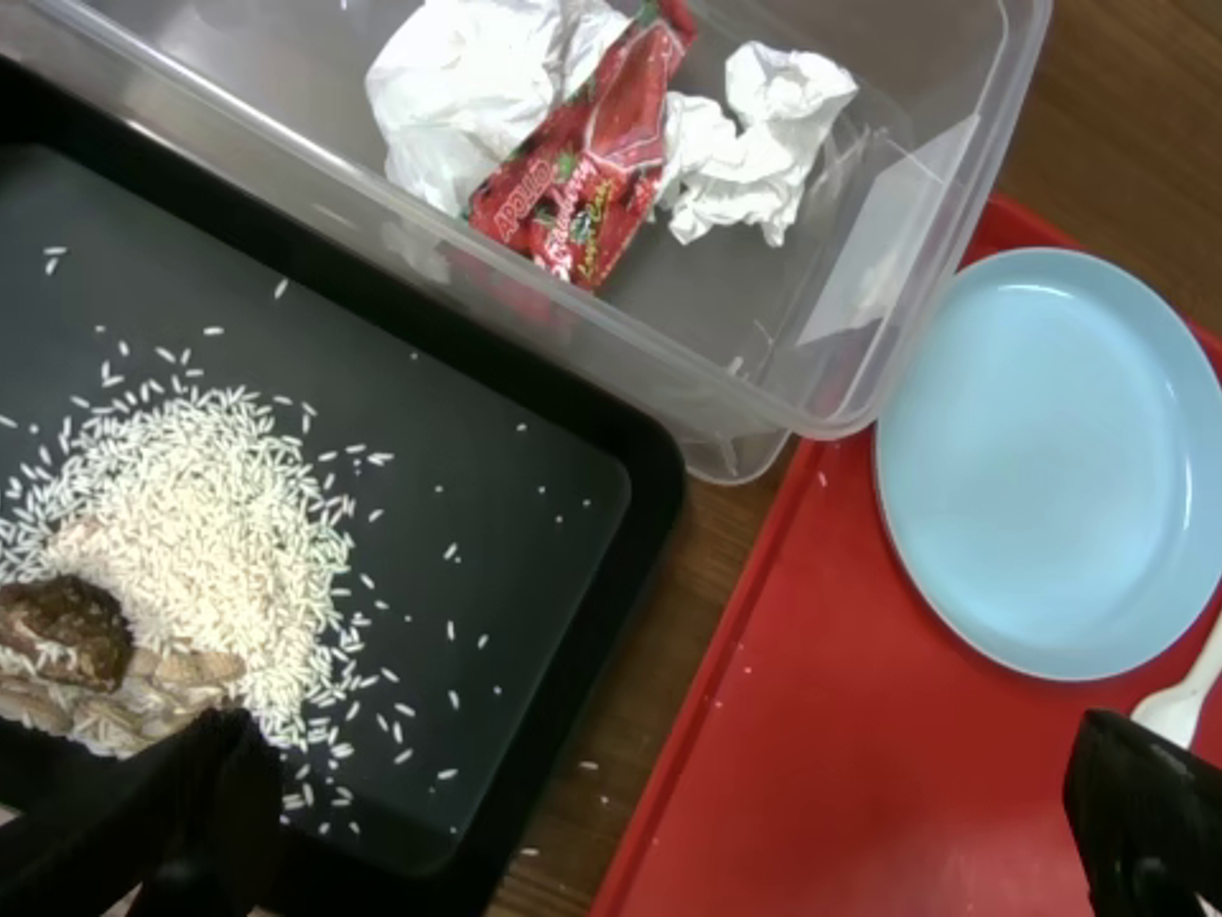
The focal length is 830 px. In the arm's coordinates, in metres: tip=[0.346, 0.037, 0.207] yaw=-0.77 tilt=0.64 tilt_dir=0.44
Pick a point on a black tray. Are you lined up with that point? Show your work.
Black tray: pixel (533, 475)
Going straight down, the gripper lands at: (518, 627)
Error right in the picture ≈ 0.003 m
Error up in the picture ≈ 0.056 m
Picture right, in the arm's axes = (cos(yaw), sin(yaw)) = (cos(-0.77), sin(-0.77)) = (0.718, -0.696)
Picture up, in the arm's axes = (-sin(yaw), cos(yaw)) = (0.696, 0.718)
Move = error right × picture right + error up × picture up = 0.003 × (0.718, -0.696) + 0.056 × (0.696, 0.718) = (0.041, 0.038) m
Goal = tip + move = (0.346, 0.037) + (0.041, 0.038) = (0.387, 0.075) m
Length of the move = √(0.041² + 0.038²) = 0.056 m
Lined up (within 0.02 m)? 0.056 ≥ 0.02, so no
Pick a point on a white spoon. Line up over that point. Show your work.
White spoon: pixel (1167, 711)
Going straight down, the gripper lands at: (518, 627)
Error right in the picture ≈ 0.282 m
Error up in the picture ≈ -0.038 m
Picture right, in the arm's axes = (cos(yaw), sin(yaw)) = (cos(-0.77), sin(-0.77)) = (0.718, -0.696)
Picture up, in the arm's axes = (-sin(yaw), cos(yaw)) = (0.696, 0.718)
Move = error right × picture right + error up × picture up = 0.282 × (0.718, -0.696) + (-0.038) × (0.696, 0.718) = (0.176, -0.224) m
Goal = tip + move = (0.346, 0.037) + (0.176, -0.224) = (0.522, -0.187) m
Length of the move = √(0.176² + (-0.224)²) = 0.285 m
Lined up to begin with (within 0.02 m)? 0.285 ≥ 0.02, so no
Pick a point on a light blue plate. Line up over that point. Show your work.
Light blue plate: pixel (1055, 431)
Going straight down, the gripper lands at: (518, 627)
Error right in the picture ≈ 0.234 m
Error up in the picture ≈ 0.086 m
Picture right, in the arm's axes = (cos(yaw), sin(yaw)) = (cos(-0.77), sin(-0.77)) = (0.718, -0.696)
Picture up, in the arm's axes = (-sin(yaw), cos(yaw)) = (0.696, 0.718)
Move = error right × picture right + error up × picture up = 0.234 × (0.718, -0.696) + 0.086 × (0.696, 0.718) = (0.228, -0.101) m
Goal = tip + move = (0.346, 0.037) + (0.228, -0.101) = (0.574, -0.064) m
Length of the move = √(0.228² + (-0.101)²) = 0.249 m
Lined up to begin with (within 0.02 m)? 0.249 ≥ 0.02, so no
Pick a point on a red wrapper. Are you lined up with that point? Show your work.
Red wrapper: pixel (561, 205)
Going straight down, the gripper lands at: (518, 627)
Error right in the picture ≈ 0.007 m
Error up in the picture ≈ 0.152 m
Picture right, in the arm's axes = (cos(yaw), sin(yaw)) = (cos(-0.77), sin(-0.77)) = (0.718, -0.696)
Picture up, in the arm's axes = (-sin(yaw), cos(yaw)) = (0.696, 0.718)
Move = error right × picture right + error up × picture up = 0.007 × (0.718, -0.696) + 0.152 × (0.696, 0.718) = (0.111, 0.104) m
Goal = tip + move = (0.346, 0.037) + (0.111, 0.104) = (0.457, 0.141) m
Length of the move = √(0.111² + 0.104²) = 0.152 m
Lined up (within 0.02 m)? 0.152 ≥ 0.02, so no
